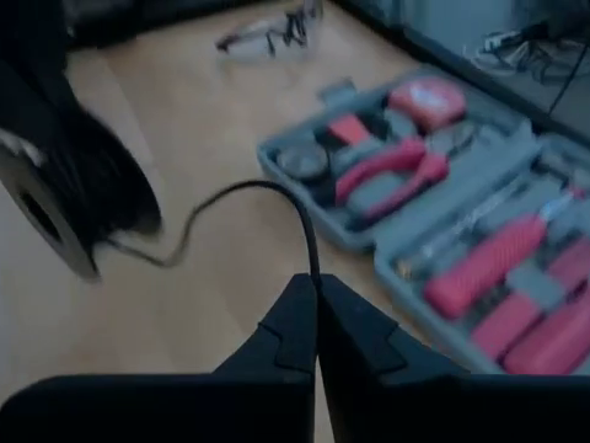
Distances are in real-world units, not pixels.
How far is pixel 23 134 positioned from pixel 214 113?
227mm

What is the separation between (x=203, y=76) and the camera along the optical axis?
1.390 ft

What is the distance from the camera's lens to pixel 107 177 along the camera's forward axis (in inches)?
6.15

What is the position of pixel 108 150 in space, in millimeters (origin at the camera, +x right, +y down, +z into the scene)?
(-76, -29, 159)

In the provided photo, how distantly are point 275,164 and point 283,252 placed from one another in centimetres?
7.6

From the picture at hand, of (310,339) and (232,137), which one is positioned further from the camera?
(232,137)

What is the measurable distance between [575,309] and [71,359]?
295mm

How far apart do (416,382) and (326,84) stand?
397 mm

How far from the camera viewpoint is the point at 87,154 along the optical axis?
15.8cm

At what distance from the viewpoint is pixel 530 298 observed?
241 mm

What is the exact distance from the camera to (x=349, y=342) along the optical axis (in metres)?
0.071

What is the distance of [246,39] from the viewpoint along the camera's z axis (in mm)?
452

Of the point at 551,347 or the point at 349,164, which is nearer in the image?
the point at 551,347

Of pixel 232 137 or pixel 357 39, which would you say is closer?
pixel 232 137

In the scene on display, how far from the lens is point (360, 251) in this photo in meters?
0.280

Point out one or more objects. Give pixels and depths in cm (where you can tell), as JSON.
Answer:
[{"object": "spool", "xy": [65, 185], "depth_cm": 15.3}, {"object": "wire", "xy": [253, 183]}]

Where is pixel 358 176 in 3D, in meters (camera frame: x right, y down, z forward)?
(0.047, -0.033, 0.300)

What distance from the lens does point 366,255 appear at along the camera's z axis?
28.1 centimetres
